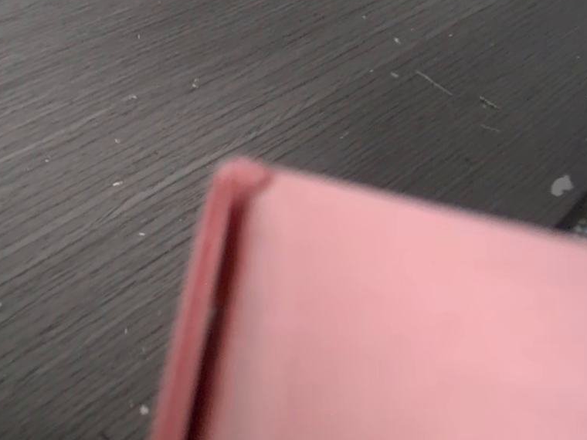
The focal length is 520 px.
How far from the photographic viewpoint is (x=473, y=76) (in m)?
0.248

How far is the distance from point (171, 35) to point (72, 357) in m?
0.131

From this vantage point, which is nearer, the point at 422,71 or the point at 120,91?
the point at 120,91

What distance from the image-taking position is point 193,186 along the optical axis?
0.549 ft

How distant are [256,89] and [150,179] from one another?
59 mm

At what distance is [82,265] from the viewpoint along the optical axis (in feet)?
0.452

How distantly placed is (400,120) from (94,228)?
12.4cm

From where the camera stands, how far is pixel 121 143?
16.7 cm

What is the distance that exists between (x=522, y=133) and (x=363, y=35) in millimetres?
70

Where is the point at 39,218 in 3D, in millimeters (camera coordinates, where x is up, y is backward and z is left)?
(1, -141, 74)

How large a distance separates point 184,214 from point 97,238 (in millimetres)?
28

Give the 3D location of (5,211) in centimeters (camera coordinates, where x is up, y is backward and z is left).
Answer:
(0.3, -13.8, 8.4)

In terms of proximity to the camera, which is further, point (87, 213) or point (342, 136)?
point (342, 136)

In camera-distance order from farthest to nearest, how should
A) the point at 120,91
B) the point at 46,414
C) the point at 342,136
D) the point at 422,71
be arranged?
the point at 422,71 → the point at 342,136 → the point at 120,91 → the point at 46,414

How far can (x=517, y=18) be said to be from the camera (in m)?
0.286

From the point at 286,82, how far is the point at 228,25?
3.6cm

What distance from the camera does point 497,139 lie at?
0.752ft

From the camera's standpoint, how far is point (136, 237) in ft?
0.490

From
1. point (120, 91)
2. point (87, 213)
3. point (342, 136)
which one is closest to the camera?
point (87, 213)

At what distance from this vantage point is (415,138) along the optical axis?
21.5cm

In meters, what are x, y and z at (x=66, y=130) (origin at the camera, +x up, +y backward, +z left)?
(0.029, -0.162, 0.074)

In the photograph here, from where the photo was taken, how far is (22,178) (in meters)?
0.146
